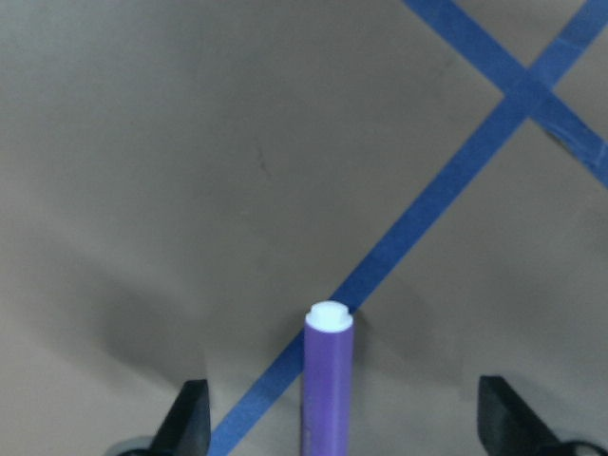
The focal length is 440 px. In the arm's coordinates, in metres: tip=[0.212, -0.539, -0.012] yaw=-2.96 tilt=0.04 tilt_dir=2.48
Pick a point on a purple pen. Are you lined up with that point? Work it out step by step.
Purple pen: pixel (330, 381)
Where the gripper would land: (340, 387)
Error right in the picture ≈ -0.004 m
Error up in the picture ≈ 0.011 m
Picture right, in the arm's axes = (cos(yaw), sin(yaw)) = (cos(-2.96), sin(-2.96)) = (-0.984, -0.181)
Picture up, in the arm's axes = (-sin(yaw), cos(yaw)) = (0.181, -0.984)
Move = error right × picture right + error up × picture up = -0.004 × (-0.984, -0.181) + 0.011 × (0.181, -0.984) = (0.006, -0.010) m
New position = tip + move = (0.212, -0.539) + (0.006, -0.010) = (0.218, -0.549) m
Length of the move = √(0.006² + (-0.010)²) = 0.012 m
Lined up (within 0.02 m)? 0.012 < 0.02, so yes
